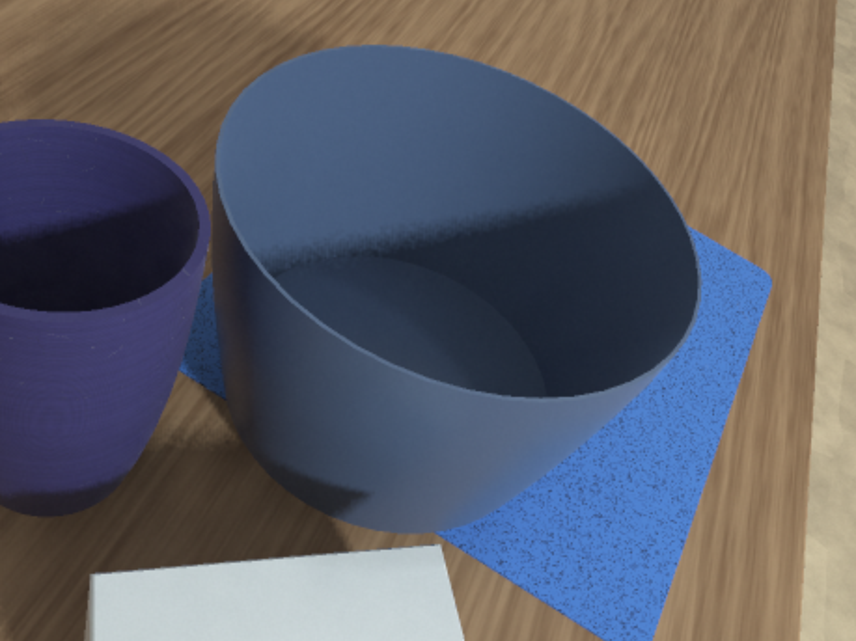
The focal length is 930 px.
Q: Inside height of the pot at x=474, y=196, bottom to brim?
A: 0.103 metres
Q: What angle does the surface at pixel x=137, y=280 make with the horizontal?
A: 85°
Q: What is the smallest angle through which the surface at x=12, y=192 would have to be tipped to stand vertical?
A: 1°
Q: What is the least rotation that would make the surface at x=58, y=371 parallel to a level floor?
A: 89°
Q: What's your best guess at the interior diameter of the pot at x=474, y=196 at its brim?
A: 0.172 metres
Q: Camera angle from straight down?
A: 45°
